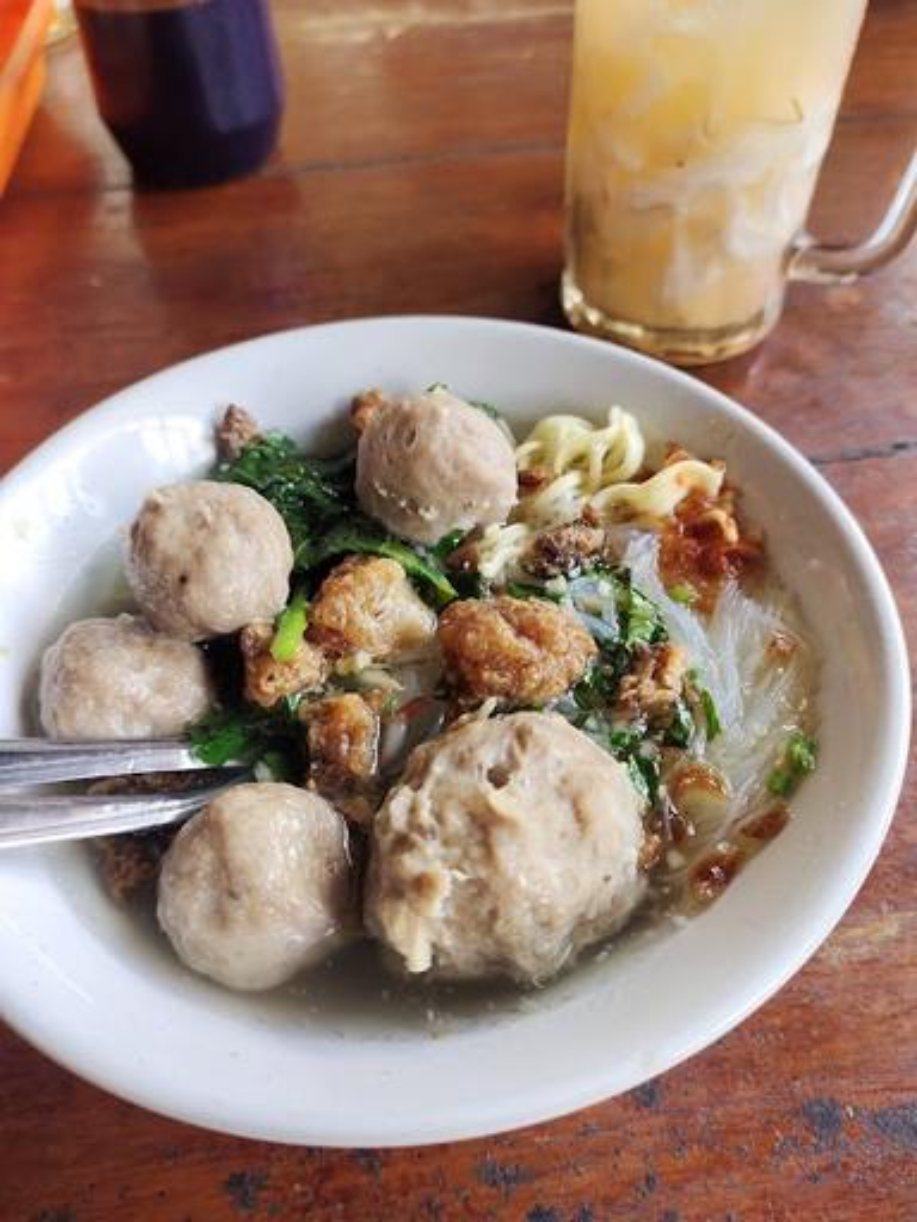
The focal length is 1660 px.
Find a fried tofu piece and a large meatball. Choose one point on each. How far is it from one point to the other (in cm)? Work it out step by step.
Fried tofu piece: at (514, 650), depth ≈ 36.1 cm
Large meatball: at (505, 850), depth ≈ 31.5 cm
Offset across the image ≈ 3.7 cm
Depth offset = 36.1 − 31.5 = 4.6 cm
Total distance = √(offset across the image² + depth offset²) = √(3.7² + 4.6²) = 5.9 cm
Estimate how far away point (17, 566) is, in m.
0.377
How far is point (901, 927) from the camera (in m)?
0.357
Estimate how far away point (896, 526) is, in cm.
43.0
